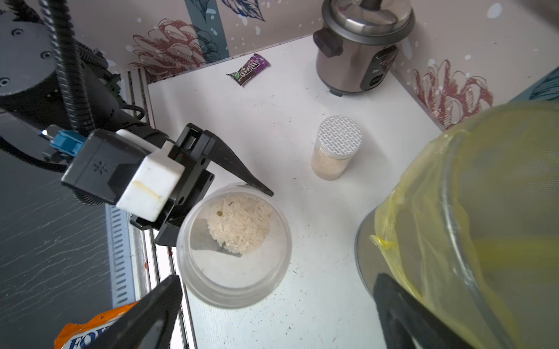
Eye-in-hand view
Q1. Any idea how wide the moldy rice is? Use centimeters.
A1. My estimate is 5.8 cm.

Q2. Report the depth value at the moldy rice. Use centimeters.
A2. It's roughly 18.7 cm from the lens.

